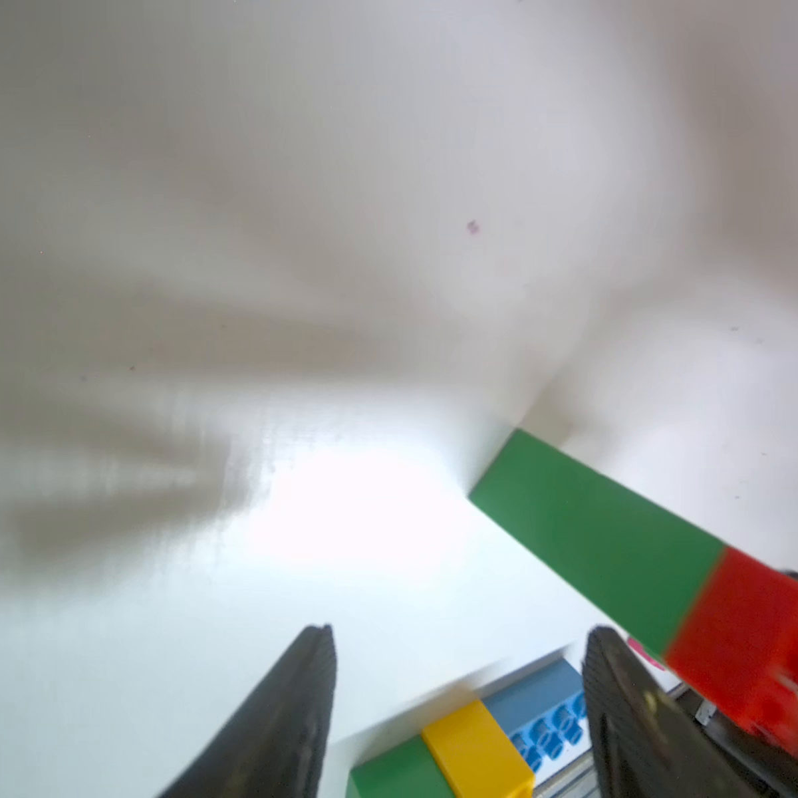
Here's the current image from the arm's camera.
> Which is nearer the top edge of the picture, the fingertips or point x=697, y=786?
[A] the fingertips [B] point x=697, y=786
A
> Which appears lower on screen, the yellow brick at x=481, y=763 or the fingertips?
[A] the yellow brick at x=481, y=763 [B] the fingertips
A
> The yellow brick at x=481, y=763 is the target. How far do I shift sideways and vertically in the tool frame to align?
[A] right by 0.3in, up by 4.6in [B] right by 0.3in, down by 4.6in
B
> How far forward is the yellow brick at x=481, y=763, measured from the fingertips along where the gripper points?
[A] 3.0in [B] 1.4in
B
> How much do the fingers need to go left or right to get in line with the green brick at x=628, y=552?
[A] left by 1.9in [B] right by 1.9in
B
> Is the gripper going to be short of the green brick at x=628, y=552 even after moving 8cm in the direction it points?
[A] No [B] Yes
A
